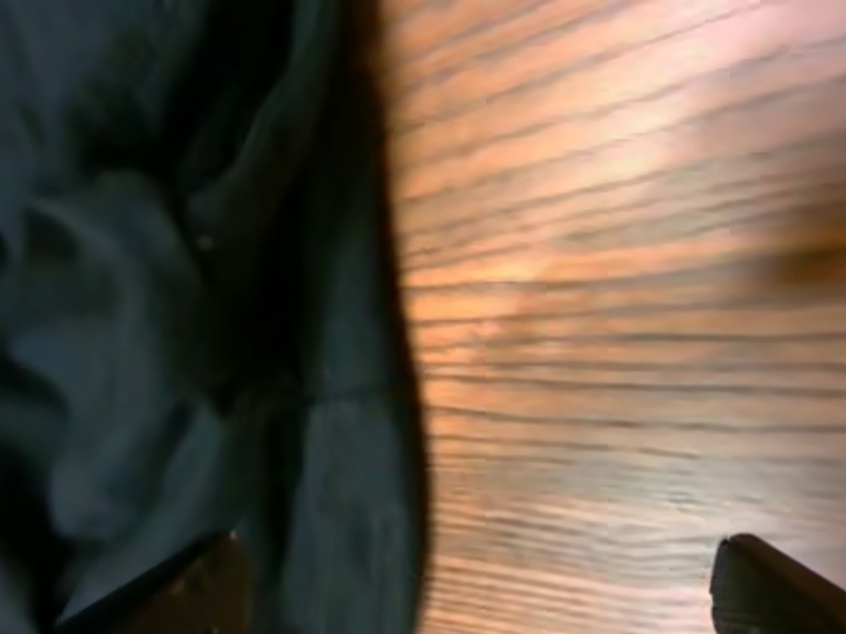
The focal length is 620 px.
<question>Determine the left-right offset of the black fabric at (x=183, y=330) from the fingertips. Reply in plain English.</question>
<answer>Roughly 8.5 cm left.</answer>
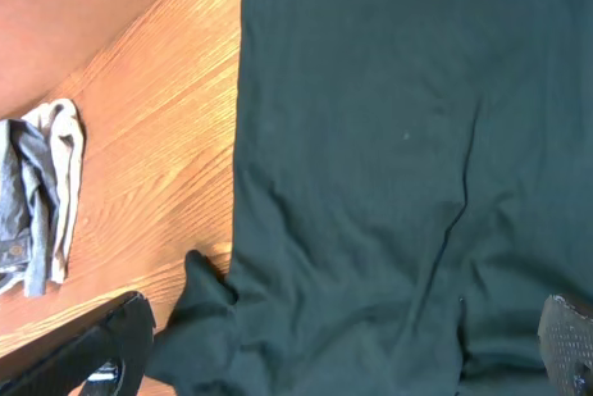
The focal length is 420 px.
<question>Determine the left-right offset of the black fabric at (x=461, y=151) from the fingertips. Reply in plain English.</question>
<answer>Roughly 10.0 cm right.</answer>
